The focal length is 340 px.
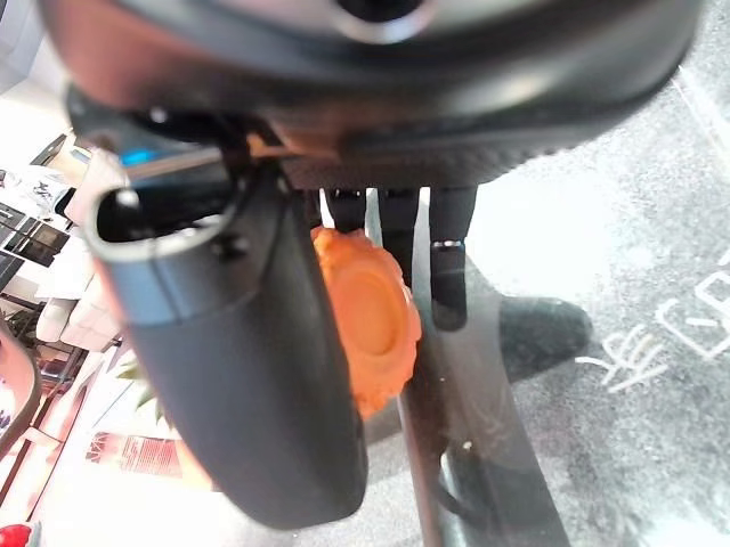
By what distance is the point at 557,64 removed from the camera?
0.044 metres

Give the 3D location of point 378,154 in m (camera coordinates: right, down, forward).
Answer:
(0.002, -0.022, 0.058)

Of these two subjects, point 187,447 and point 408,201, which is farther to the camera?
point 408,201

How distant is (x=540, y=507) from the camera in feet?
0.361

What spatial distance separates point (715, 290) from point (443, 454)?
9.9cm

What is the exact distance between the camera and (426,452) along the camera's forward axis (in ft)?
0.391

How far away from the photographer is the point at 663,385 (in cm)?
10.4

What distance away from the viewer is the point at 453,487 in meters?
0.114

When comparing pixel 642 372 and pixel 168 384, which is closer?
pixel 168 384

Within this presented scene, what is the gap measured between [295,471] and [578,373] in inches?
4.03

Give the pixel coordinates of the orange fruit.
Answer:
[368, 319]

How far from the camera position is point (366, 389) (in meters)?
0.090

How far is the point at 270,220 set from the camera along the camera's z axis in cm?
5.5

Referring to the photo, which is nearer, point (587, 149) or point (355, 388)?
point (355, 388)

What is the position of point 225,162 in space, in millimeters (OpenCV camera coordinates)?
(-21, -18, 52)

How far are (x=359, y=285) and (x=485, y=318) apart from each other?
75 mm

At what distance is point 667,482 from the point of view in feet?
0.312
